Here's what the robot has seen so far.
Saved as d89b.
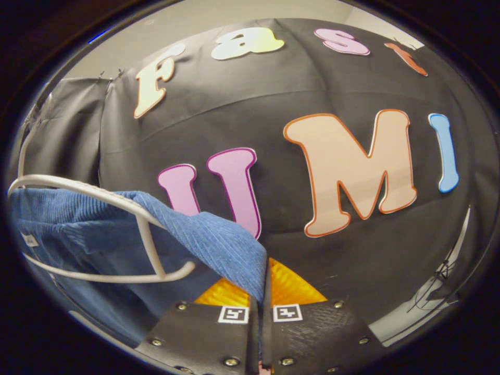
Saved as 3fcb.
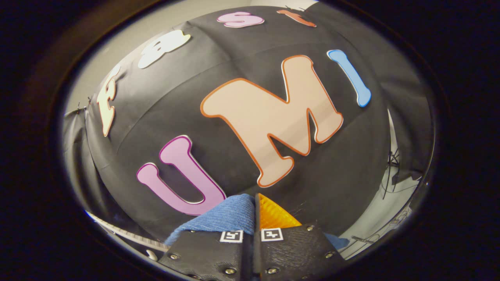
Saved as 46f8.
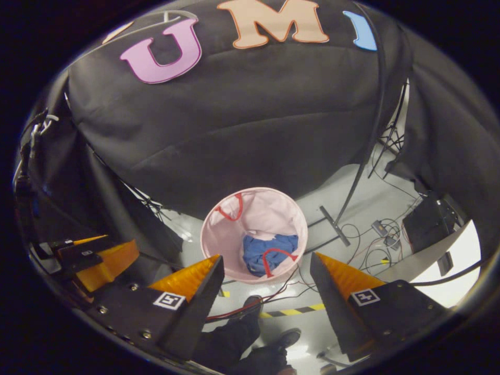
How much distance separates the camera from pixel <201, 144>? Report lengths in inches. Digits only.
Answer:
24.7
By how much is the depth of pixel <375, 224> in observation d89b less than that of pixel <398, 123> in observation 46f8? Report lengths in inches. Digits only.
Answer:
16.9
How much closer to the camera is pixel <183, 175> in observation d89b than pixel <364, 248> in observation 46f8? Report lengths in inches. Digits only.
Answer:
13.5
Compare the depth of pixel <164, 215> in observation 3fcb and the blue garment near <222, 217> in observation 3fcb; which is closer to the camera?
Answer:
blue garment near <222, 217> in observation 3fcb
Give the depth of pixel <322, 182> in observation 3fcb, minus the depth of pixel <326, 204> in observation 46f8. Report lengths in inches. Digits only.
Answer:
-26.4
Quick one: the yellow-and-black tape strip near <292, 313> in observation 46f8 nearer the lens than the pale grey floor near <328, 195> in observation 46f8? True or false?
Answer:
true
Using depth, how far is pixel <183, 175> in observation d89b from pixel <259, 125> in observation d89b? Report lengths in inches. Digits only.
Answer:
9.5
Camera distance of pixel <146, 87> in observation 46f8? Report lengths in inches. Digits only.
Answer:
15.9
